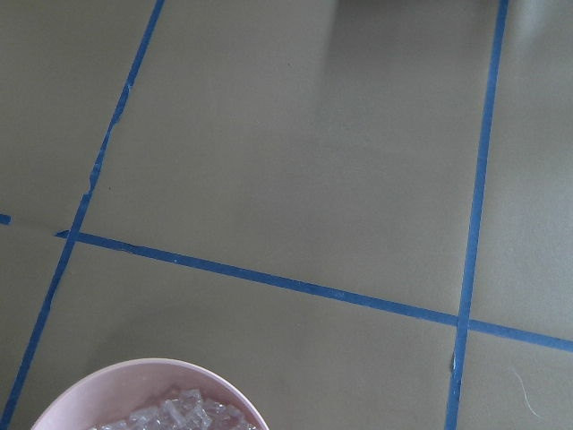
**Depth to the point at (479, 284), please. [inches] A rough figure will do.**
16 inches.

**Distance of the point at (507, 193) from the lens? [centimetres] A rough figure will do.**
43 centimetres.

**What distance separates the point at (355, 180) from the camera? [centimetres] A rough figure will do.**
44 centimetres.

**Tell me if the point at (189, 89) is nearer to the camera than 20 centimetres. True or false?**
False.

